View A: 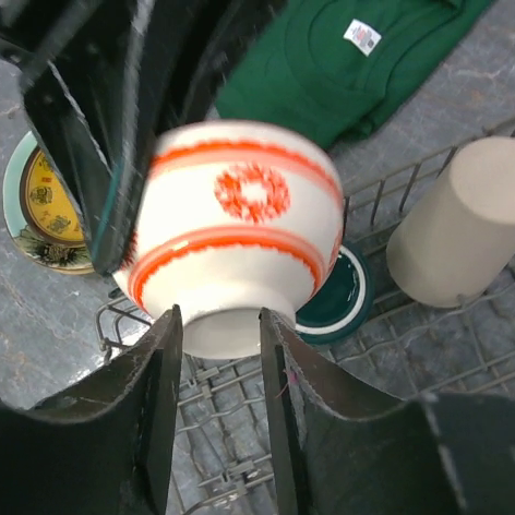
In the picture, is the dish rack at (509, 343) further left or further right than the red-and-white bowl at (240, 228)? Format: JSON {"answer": "right"}
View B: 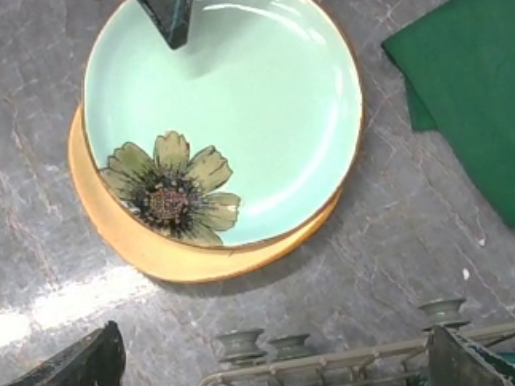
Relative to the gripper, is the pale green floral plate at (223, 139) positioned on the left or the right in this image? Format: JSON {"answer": "left"}
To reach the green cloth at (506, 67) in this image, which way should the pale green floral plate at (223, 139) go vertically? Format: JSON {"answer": "up"}
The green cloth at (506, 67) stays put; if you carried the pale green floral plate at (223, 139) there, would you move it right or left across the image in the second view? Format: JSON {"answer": "right"}
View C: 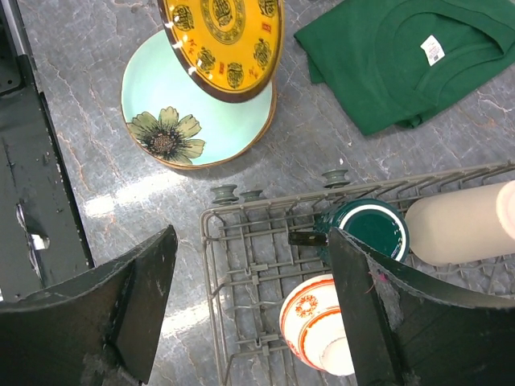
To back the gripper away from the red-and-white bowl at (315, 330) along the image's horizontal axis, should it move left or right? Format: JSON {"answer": "left"}
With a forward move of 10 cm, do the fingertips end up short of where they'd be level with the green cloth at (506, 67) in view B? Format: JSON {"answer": true}
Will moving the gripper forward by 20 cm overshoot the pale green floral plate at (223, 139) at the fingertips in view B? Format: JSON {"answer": false}
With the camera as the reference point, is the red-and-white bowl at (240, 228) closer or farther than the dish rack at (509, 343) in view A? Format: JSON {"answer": "closer"}
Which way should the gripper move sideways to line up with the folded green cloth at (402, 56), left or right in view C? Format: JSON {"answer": "right"}
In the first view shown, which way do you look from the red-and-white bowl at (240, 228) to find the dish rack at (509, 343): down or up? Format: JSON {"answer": "down"}
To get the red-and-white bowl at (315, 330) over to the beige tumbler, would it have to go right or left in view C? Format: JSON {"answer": "right"}
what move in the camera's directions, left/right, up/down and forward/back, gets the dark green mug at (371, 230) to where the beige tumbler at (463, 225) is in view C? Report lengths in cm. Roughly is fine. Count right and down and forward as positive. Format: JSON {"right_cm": 8, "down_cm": -1, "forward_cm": -1}
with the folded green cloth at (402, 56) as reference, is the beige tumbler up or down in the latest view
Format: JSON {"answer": "down"}
